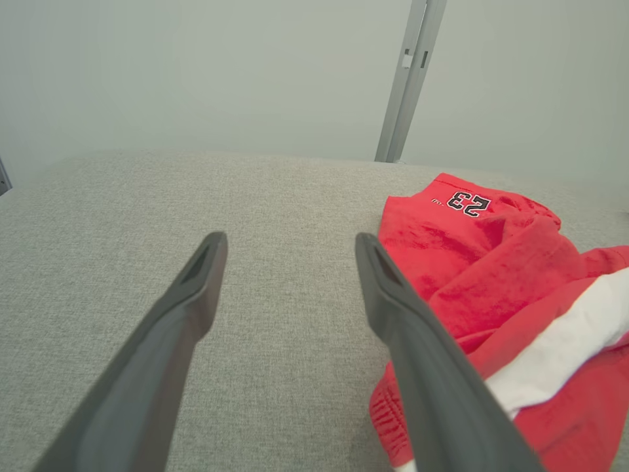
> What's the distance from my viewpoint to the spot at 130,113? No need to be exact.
69 centimeters.
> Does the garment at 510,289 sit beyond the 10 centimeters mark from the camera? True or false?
True.
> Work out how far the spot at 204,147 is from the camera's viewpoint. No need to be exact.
76 centimeters.
